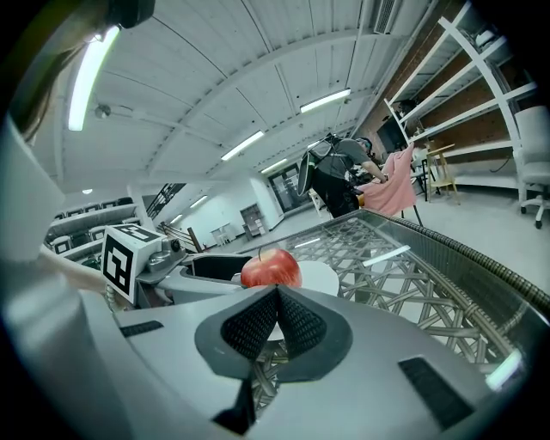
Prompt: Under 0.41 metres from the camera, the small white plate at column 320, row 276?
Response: Yes.

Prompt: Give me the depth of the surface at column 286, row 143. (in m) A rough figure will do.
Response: About 4.5 metres.

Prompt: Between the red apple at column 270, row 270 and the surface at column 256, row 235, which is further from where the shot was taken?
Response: The surface at column 256, row 235.

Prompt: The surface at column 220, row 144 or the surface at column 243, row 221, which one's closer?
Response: The surface at column 220, row 144.

